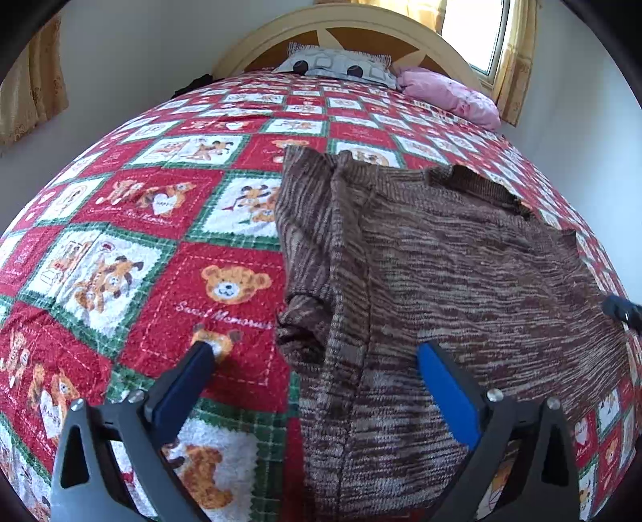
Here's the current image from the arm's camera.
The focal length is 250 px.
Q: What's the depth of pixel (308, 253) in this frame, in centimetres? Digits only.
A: 12.6
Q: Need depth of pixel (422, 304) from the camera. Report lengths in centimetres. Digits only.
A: 12.5
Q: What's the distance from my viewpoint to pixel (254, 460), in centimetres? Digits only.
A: 7.8
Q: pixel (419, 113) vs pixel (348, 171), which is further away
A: pixel (419, 113)
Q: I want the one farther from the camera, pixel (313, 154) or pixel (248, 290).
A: pixel (313, 154)
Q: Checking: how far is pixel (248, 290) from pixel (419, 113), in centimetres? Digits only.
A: 77.7
